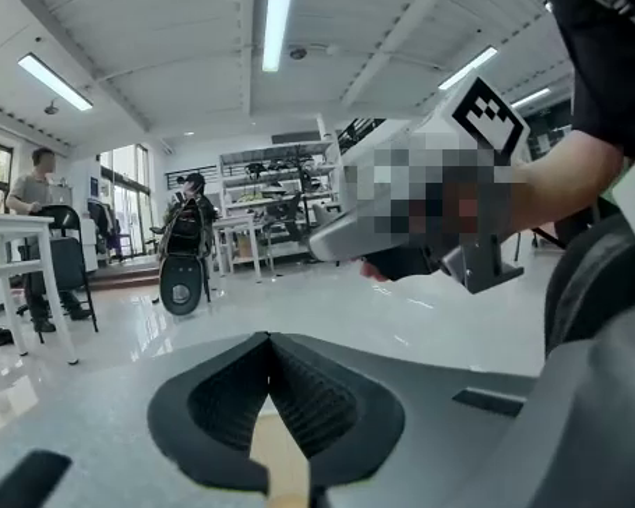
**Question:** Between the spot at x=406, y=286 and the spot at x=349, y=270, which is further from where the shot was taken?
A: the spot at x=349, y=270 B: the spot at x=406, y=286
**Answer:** A: the spot at x=349, y=270

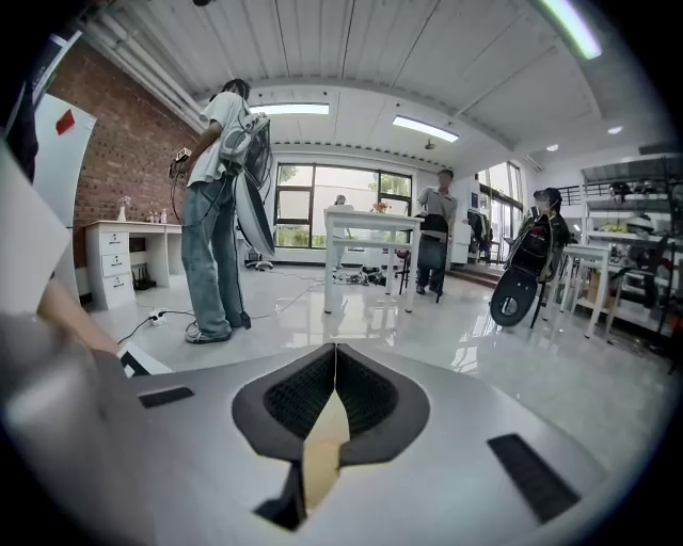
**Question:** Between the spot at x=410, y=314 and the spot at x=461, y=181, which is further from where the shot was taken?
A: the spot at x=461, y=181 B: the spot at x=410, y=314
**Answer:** A: the spot at x=461, y=181

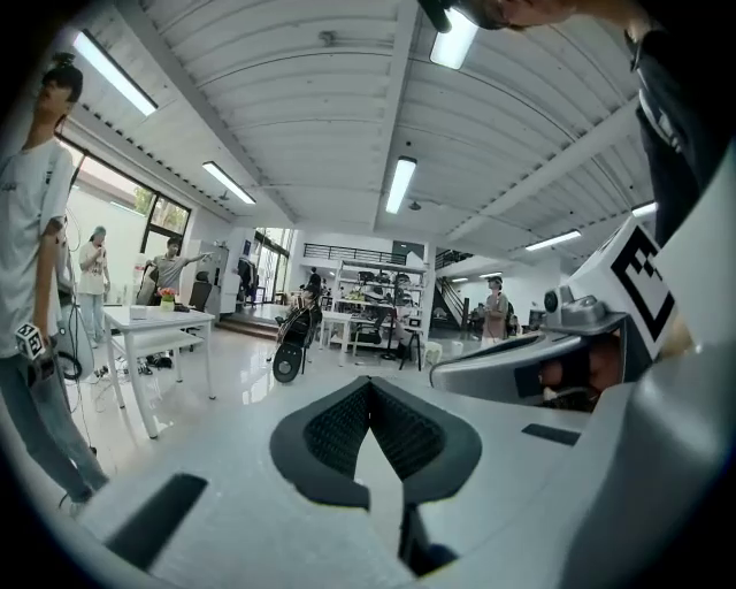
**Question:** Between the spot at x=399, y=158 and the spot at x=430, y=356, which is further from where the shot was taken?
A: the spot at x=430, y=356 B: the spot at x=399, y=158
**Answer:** A: the spot at x=430, y=356

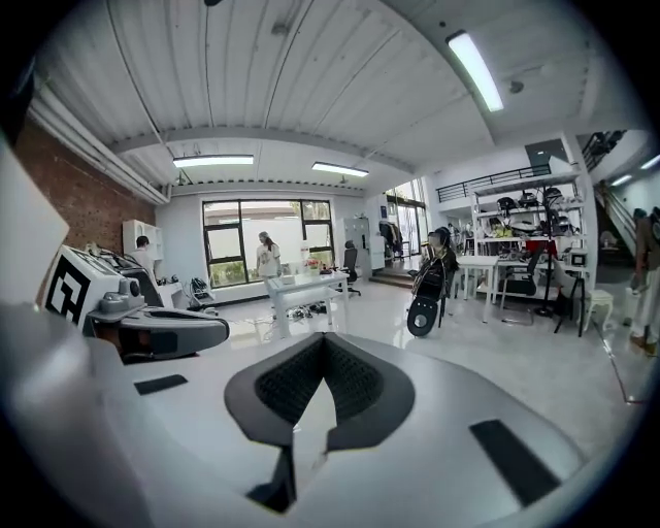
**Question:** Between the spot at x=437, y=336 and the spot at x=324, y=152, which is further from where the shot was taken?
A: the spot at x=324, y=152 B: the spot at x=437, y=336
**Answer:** A: the spot at x=324, y=152

